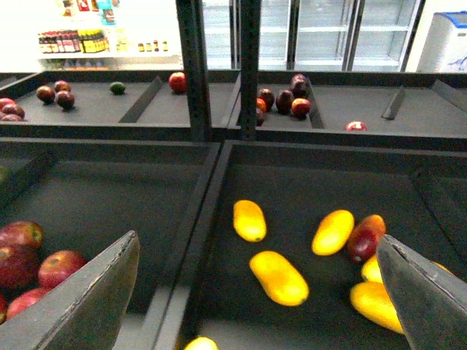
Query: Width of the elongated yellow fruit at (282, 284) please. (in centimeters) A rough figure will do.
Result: ~7 centimeters
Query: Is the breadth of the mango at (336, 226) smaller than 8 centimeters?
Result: yes
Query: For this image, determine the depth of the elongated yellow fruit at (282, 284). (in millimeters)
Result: ~483 millimeters
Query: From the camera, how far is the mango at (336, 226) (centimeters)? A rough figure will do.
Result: ~58 centimeters
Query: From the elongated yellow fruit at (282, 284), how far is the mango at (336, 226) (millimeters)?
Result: ~178 millimeters
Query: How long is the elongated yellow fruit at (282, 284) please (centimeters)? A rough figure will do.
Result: ~11 centimeters
